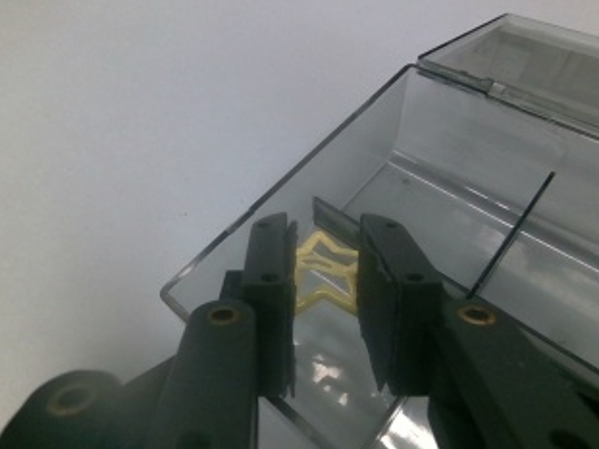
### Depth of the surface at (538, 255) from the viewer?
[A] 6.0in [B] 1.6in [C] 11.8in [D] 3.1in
A

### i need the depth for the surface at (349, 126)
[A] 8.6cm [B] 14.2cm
B

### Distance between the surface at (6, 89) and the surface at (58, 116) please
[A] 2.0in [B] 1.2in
A

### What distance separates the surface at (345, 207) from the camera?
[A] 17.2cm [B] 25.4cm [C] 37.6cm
A

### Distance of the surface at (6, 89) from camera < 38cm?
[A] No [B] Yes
B

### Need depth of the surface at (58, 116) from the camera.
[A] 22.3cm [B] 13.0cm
A

